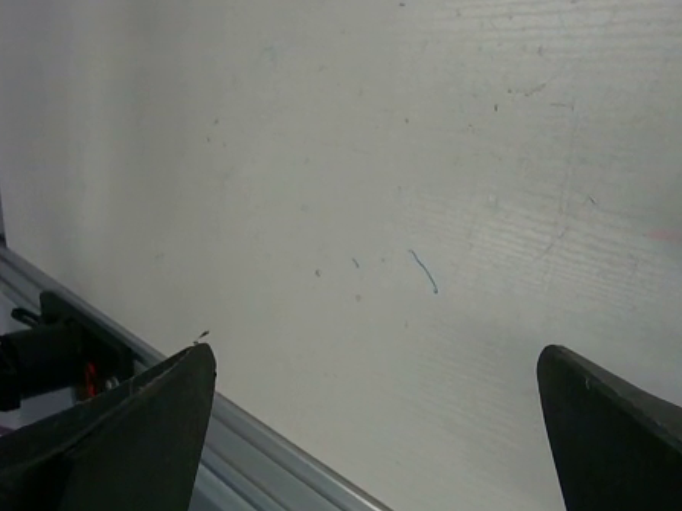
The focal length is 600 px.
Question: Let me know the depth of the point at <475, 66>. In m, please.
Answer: 0.237 m

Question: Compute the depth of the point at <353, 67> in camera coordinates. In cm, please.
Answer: 28.6 cm

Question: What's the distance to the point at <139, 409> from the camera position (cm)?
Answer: 10.4 cm

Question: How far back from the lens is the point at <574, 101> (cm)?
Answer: 20.8 cm

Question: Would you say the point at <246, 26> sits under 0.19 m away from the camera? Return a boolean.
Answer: False

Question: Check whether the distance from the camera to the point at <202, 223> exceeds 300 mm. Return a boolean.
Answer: True

